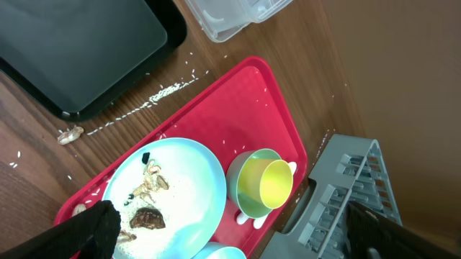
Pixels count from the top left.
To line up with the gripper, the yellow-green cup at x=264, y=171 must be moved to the left in this image.
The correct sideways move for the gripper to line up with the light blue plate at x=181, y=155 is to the left.
